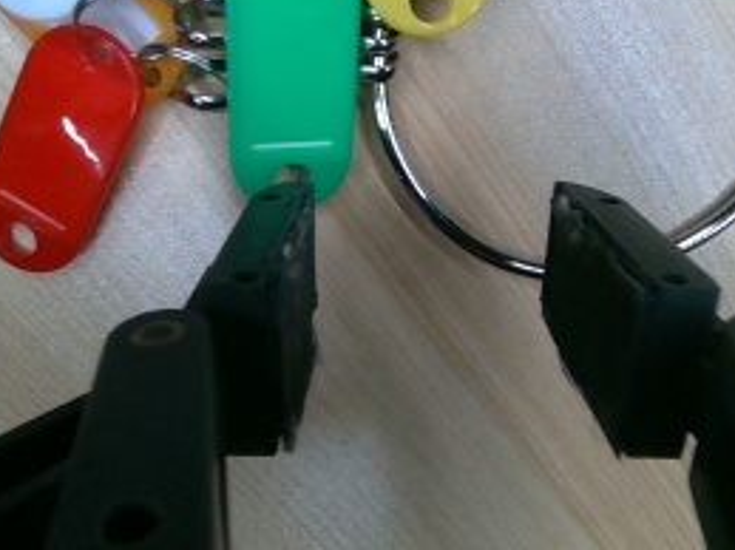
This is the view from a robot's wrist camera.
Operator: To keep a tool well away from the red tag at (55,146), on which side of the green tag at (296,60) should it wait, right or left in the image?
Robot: Right.
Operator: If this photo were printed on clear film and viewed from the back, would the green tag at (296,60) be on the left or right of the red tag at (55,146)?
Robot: Left.
